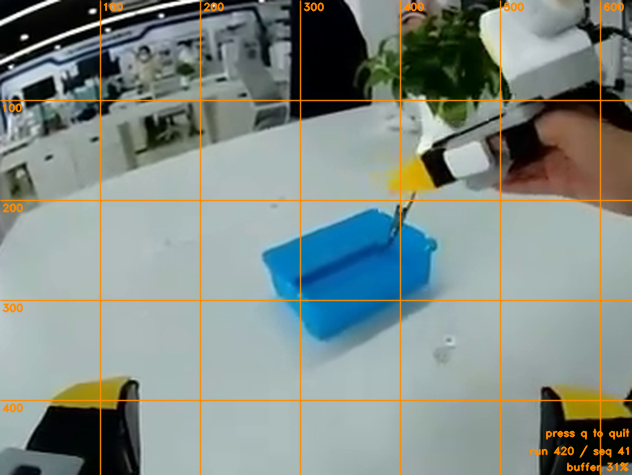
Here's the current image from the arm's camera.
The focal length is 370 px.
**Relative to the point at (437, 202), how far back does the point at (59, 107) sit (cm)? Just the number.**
325.8

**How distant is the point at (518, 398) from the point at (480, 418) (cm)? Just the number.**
4.1

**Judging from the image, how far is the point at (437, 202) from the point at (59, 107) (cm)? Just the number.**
520.8

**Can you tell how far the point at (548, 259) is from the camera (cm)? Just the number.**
40.6

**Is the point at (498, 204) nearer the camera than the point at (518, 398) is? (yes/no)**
No.

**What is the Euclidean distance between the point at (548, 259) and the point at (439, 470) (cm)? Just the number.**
31.4

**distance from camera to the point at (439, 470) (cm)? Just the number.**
22.5

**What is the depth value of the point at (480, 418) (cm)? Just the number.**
25.5

